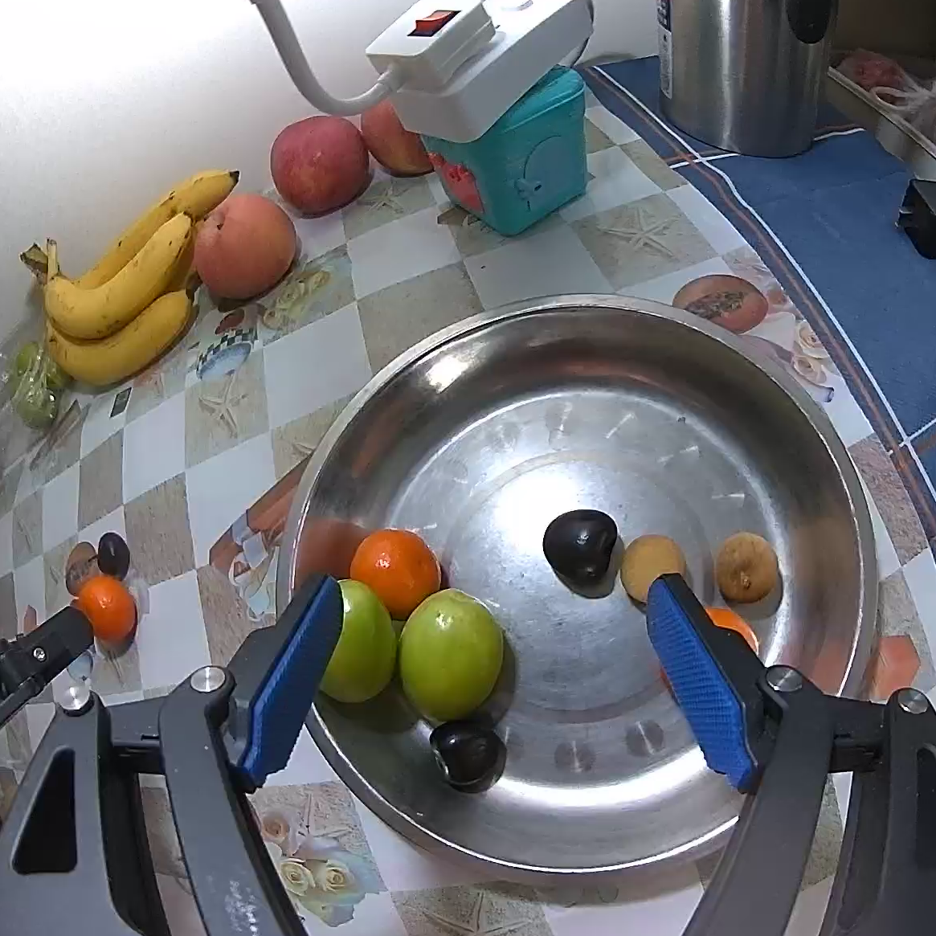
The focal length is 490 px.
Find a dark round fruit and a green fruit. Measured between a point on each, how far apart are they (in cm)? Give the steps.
Dark round fruit: at (580, 538), depth: about 17.9 cm
Green fruit: at (451, 643), depth: about 16.0 cm
Gap across the image: about 5.8 cm
Depth gap = 17.9 - 16.0 = 1.9 cm
Total distance = sqrt(gap across the image^2 + depth gap^2) = sqrt(5.8^2 + 1.9^2) = 6.1 cm
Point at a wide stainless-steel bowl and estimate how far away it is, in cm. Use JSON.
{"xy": [531, 411], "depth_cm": 22.3}
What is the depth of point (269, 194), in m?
0.351
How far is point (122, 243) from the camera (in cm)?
28.1
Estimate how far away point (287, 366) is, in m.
0.269
